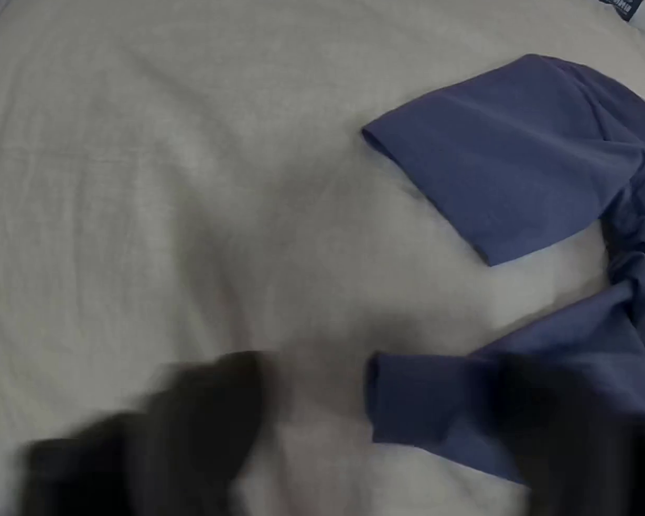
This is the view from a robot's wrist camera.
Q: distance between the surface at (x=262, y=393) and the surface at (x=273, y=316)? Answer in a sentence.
The Euclidean distance from the surface at (x=262, y=393) to the surface at (x=273, y=316) measures 0.033 m.
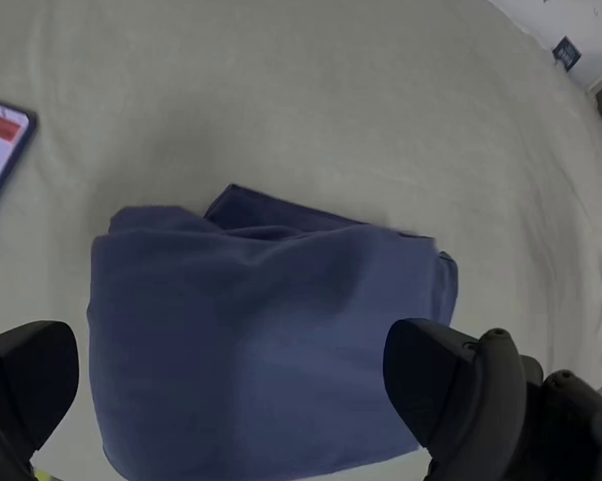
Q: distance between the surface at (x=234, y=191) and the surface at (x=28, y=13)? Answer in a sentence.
The Euclidean distance from the surface at (x=234, y=191) to the surface at (x=28, y=13) measures 0.428 m.
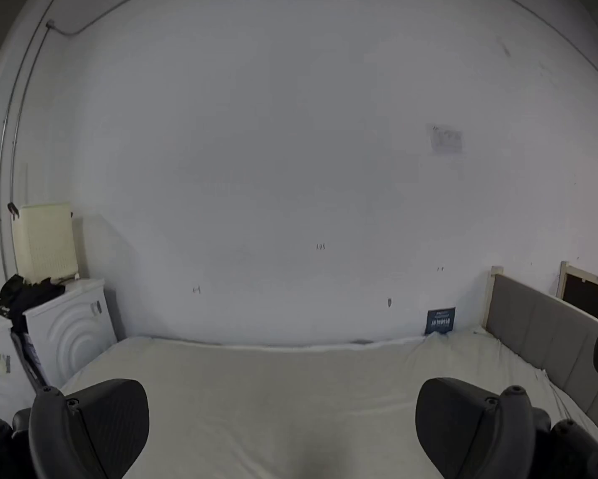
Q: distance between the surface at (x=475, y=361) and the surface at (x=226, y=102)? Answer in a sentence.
The Euclidean distance from the surface at (x=475, y=361) to the surface at (x=226, y=102) measures 1.660 m.
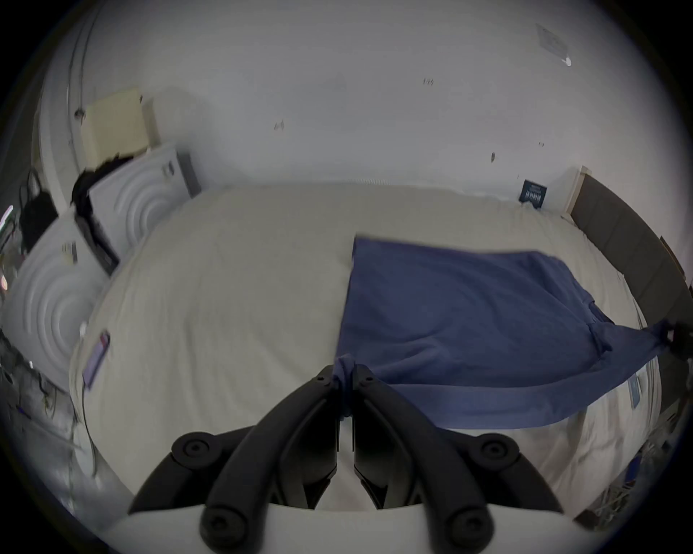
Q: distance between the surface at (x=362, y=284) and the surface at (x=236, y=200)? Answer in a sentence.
The Euclidean distance from the surface at (x=362, y=284) to the surface at (x=236, y=200) measures 0.534 m.
